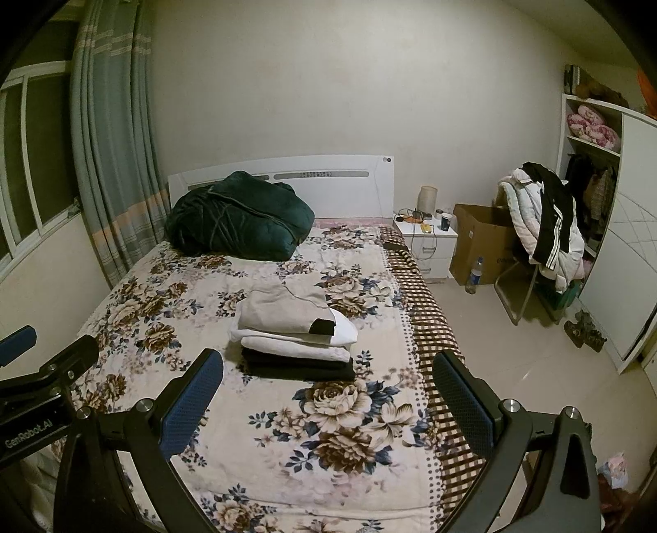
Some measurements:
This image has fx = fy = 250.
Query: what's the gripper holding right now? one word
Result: nothing
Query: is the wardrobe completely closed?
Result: no, part of it is open with clothes showing inside.
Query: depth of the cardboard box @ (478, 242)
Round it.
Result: Approx. 5 feet
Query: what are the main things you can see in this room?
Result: bed, folded clothes, dark green bundle, nightstand, cardboard box, chair, wardrobe, curtain, shoes
